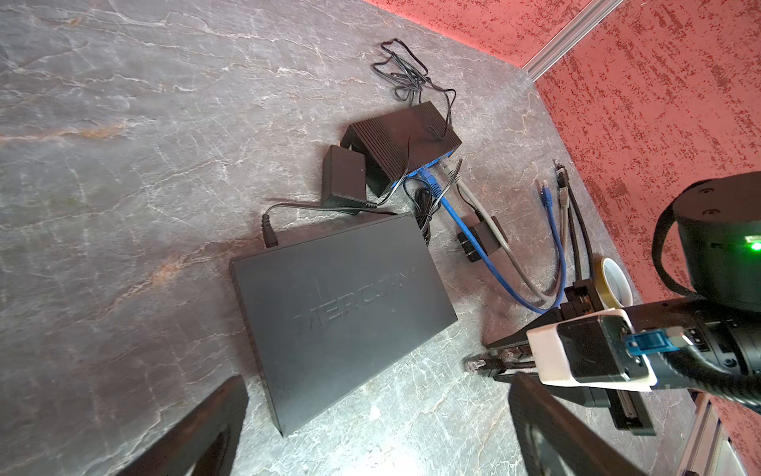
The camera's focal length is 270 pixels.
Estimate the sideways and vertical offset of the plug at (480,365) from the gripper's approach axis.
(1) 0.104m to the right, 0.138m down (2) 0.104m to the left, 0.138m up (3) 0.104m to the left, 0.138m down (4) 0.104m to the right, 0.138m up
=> 1
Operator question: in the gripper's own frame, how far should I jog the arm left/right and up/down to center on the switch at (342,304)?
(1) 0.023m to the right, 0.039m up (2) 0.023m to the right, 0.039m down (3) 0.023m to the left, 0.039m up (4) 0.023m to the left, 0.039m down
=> 4
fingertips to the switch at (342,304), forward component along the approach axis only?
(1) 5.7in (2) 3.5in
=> 2
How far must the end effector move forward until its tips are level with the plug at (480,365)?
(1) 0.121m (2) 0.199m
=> 1
